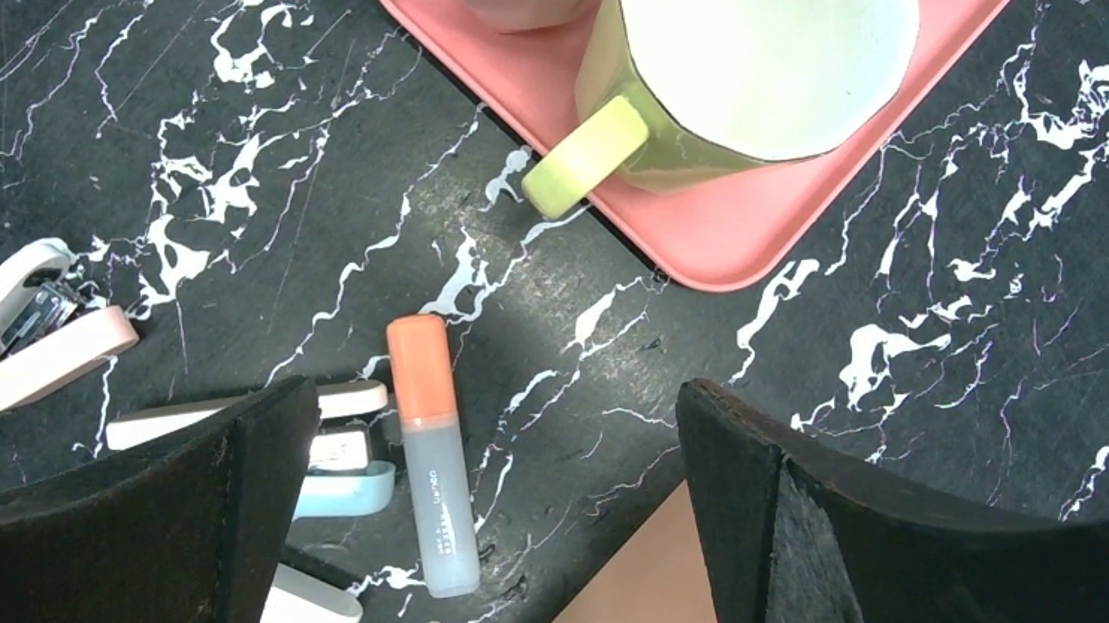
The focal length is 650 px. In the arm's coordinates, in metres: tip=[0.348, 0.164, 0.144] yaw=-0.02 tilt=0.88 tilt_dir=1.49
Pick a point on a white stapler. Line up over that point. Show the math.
White stapler: pixel (12, 348)
Spot straight below the gripper: (483, 357)
Offset right in the picture ≈ -0.177 m
Offset up in the picture ≈ 0.007 m
Picture right, in the arm's axes = (cos(yaw), sin(yaw)) = (cos(-0.02), sin(-0.02)) = (1.000, -0.020)
Picture up, in the arm's axes = (-sin(yaw), cos(yaw)) = (0.020, 1.000)
Move = offset right · picture right + offset up · picture up = -0.177 · (1.000, -0.020) + 0.007 · (0.020, 1.000) = (-0.177, 0.011) m
Target = tip + move = (0.348, 0.164) + (-0.177, 0.011) = (0.171, 0.175) m
Length of the move = √((-0.177)² + 0.011²) = 0.177 m
Already lined up (within 0.02 m)? 0.177 ≥ 0.02, so no
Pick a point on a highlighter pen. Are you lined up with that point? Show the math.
Highlighter pen: pixel (417, 330)
Spot straight below the gripper: (483, 357)
Offset right in the picture ≈ -0.026 m
Offset up in the picture ≈ 0.012 m
Picture right, in the arm's axes = (cos(yaw), sin(yaw)) = (cos(-0.02), sin(-0.02)) = (1.000, -0.020)
Picture up, in the arm's axes = (-sin(yaw), cos(yaw)) = (0.020, 1.000)
Move = offset right · picture right + offset up · picture up = -0.026 · (1.000, -0.020) + 0.012 · (0.020, 1.000) = (-0.026, 0.013) m
Target = tip + move = (0.348, 0.164) + (-0.026, 0.013) = (0.322, 0.177) m
Length of the move = √((-0.026)² + 0.013²) = 0.029 m
Lined up (within 0.02 m)? 0.029 ≥ 0.02, so no
